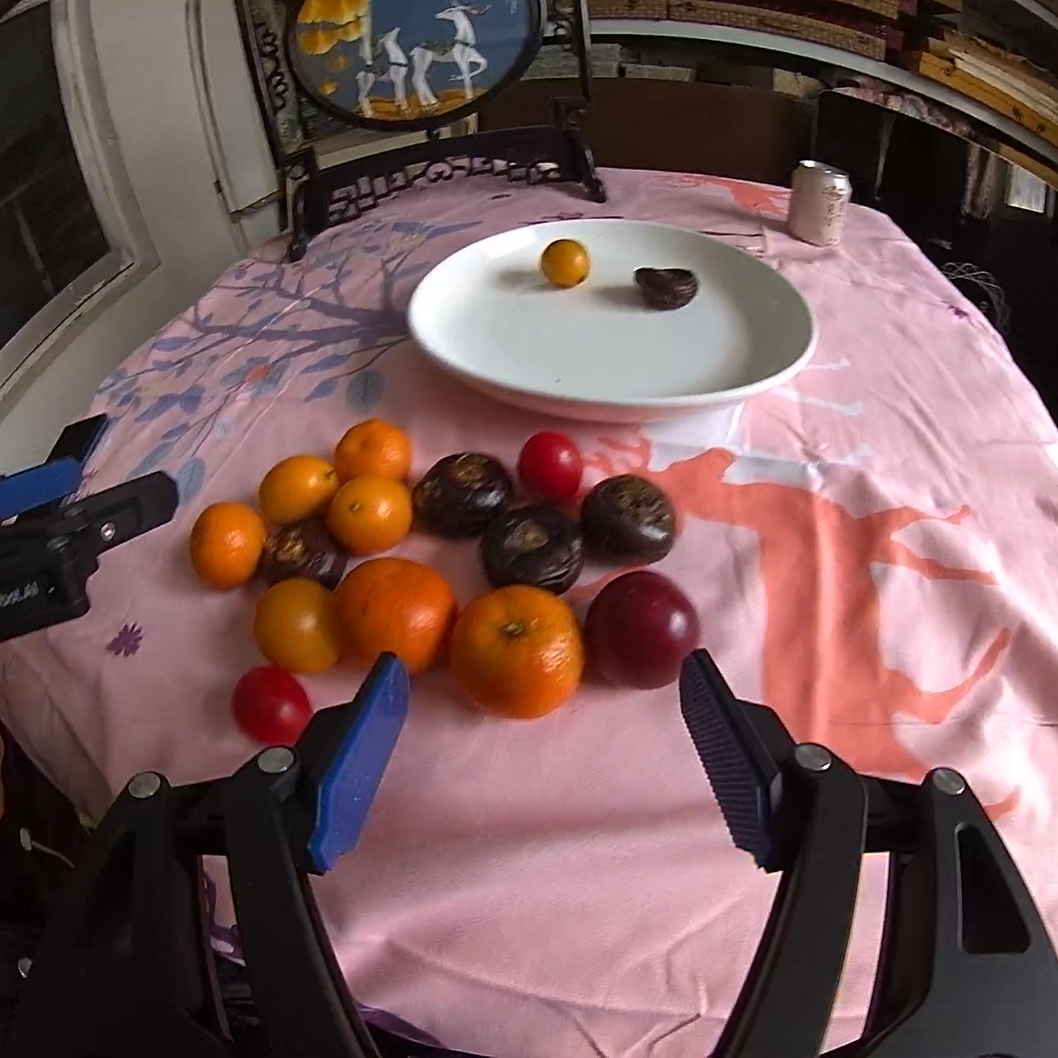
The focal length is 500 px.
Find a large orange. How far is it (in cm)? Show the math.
Location: (515, 644)
Endpoints: (450, 651), (583, 651)
Apparent size = 583 - 450 = 133 px
Actual size ≈ 4.3 cm
Distance from the camera = focal length · actual size / apparent size = 500 · 4.3 / 133 = 16.2 cm
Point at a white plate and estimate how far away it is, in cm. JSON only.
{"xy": [583, 351], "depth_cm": 28.7}
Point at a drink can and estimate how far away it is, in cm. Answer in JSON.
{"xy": [823, 192], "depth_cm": 36.7}
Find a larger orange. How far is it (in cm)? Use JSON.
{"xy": [226, 541], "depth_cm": 18.8}
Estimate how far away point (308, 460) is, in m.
0.214
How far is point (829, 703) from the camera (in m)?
0.159
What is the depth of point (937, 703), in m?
0.148
